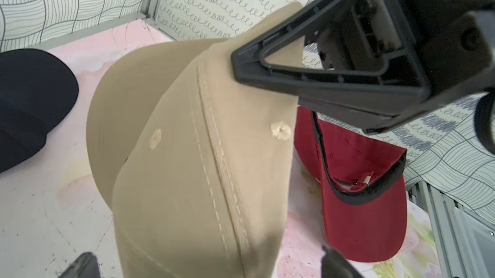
The strap at pixel (x=358, y=197) would vanish from the frame earliest under a pan in which direction, right or left? Format: JSON
Answer: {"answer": "left"}
In a Ken Burns effect going from the strap at pixel (x=358, y=197) to the beige baseball cap at pixel (x=191, y=136), does the view drift right or left? Format: JSON
Answer: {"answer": "left"}
